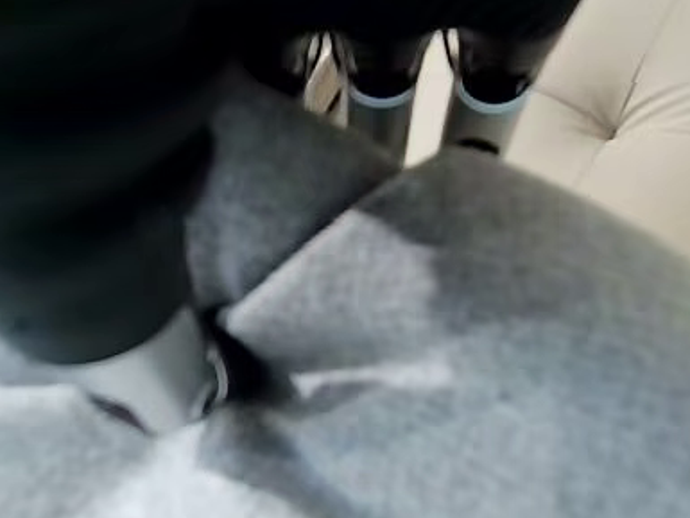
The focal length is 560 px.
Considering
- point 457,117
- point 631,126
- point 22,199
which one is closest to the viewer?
point 22,199

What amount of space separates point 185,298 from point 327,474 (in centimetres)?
3.2

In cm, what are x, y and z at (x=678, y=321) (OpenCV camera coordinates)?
(4.5, 0.9, 7.7)

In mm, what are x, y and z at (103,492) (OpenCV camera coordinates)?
(-38, 36, 84)

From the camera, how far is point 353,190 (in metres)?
0.089

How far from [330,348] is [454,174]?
0.105 ft

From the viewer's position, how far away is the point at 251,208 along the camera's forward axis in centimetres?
8.5

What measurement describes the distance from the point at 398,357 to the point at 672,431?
0.120ft

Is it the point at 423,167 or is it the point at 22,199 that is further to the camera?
the point at 423,167

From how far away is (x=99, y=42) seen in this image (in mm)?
49

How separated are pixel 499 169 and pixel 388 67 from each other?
36 millimetres

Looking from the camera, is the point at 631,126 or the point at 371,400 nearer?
the point at 371,400

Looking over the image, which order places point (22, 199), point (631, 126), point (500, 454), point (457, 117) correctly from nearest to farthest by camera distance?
point (22, 199), point (500, 454), point (457, 117), point (631, 126)

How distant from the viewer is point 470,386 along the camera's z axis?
0.262 feet

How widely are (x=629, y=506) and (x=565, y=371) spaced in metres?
0.018

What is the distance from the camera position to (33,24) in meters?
0.045

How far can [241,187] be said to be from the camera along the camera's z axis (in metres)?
0.085

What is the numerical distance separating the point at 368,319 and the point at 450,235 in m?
0.017

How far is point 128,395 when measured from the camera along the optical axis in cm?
8.0

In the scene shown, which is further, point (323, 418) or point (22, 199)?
point (323, 418)

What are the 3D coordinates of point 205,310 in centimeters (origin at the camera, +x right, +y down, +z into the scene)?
(-2.2, 0.8, 8.8)

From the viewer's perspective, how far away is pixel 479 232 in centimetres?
8.3

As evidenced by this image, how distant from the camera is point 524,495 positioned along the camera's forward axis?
0.073 m
